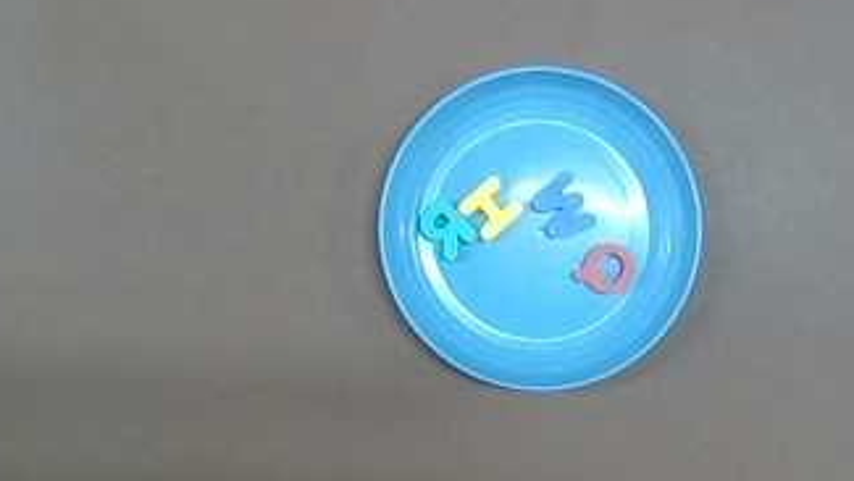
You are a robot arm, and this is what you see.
Not the length, the width: how wide is the blue plate in inches? Digits only. -> 7.9
Tell me the distance between the camera and the blue plate. Answer in inches. Digits only. -> 25.3
